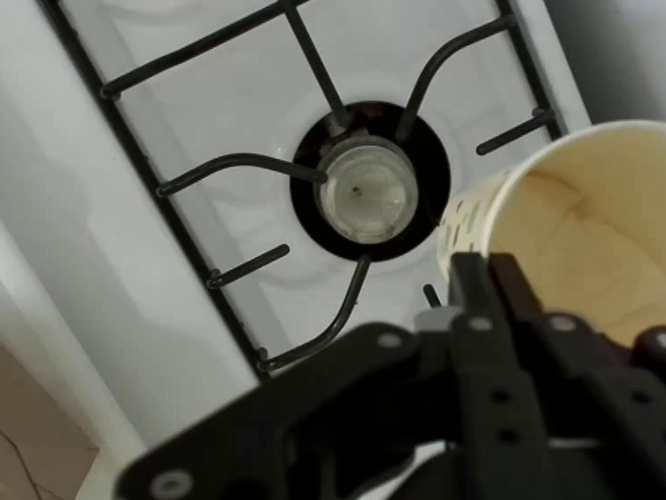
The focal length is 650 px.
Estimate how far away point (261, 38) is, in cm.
37.5
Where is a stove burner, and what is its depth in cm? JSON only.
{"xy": [371, 211], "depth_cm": 39.6}
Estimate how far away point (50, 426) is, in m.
0.33
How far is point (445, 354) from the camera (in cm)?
12.5
